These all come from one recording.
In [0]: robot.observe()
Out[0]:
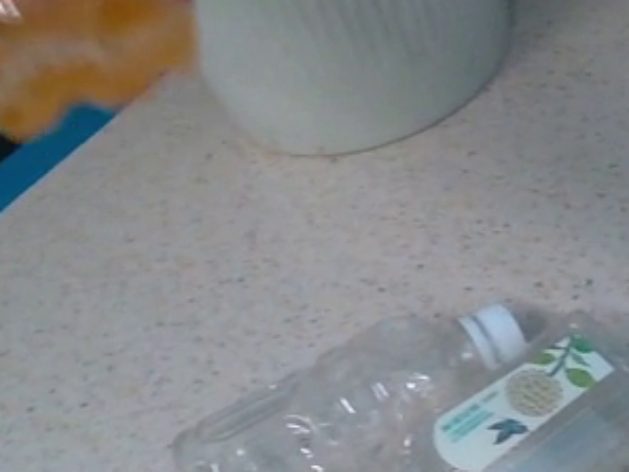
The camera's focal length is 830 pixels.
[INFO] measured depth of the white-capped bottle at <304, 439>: 34.2 cm
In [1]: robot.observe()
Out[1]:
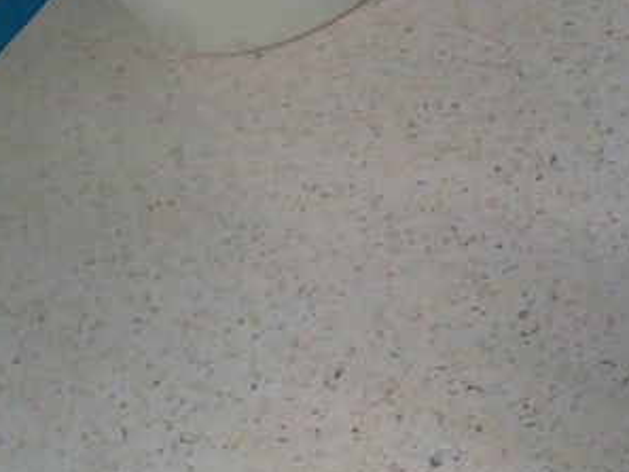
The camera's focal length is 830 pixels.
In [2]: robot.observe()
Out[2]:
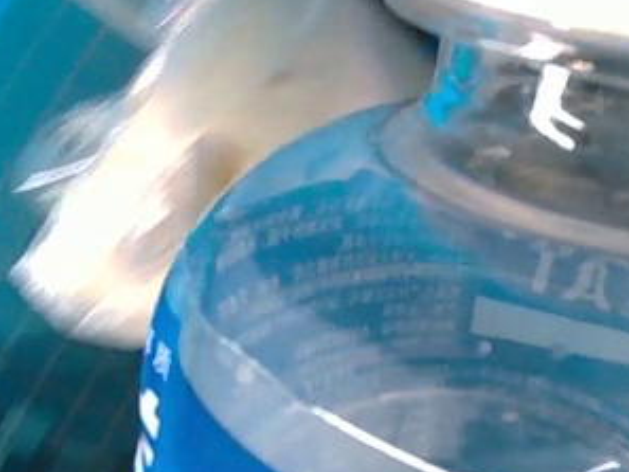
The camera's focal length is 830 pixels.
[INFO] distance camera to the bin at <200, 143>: 41.1 cm
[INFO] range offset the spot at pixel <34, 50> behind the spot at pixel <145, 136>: 34.9 cm
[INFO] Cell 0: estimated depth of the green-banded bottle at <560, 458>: 31.0 cm
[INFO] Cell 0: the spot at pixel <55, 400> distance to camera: 49.9 cm
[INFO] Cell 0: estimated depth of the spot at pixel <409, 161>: 54.2 cm
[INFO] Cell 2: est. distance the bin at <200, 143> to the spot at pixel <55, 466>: 42.6 cm
